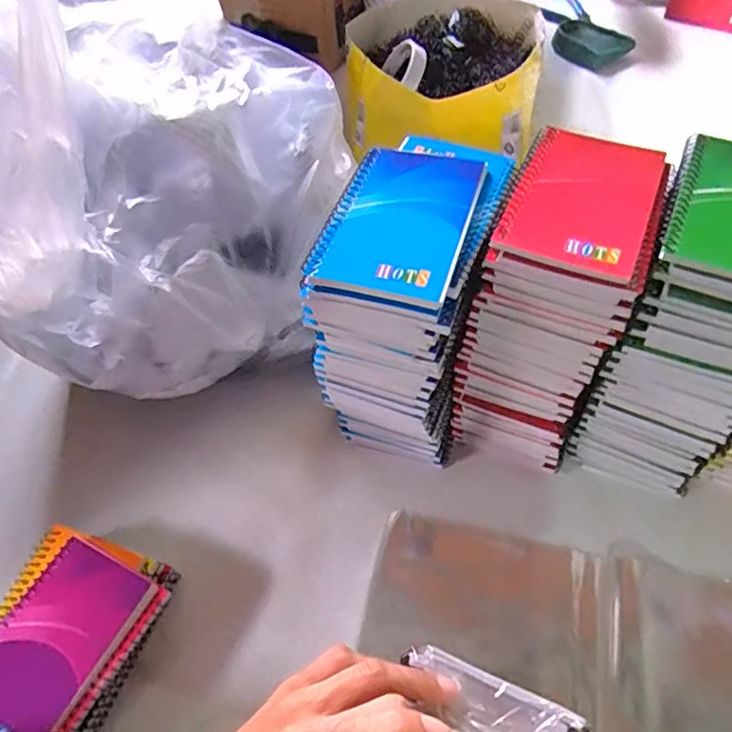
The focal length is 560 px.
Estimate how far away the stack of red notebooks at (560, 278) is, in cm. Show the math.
Edges: (603, 139), (508, 456)
True size ≈ 25.7 cm
Apparent size = √((603 − 508)² + (456 − 139)²) = 331 px
Distance from the camera = focal length × true size ÷ apparent size = 560 × 25.7 ÷ 331 = 43.5 cm
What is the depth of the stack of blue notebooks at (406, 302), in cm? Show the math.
Edges: (429, 138), (359, 445)
True size ≈ 24.8 cm
Apparent size = √((429 − 359)² + (445 − 138)²) = 315 px
Distance from the camera = focal length × true size ÷ apparent size = 560 × 24.8 ÷ 315 = 44.1 cm
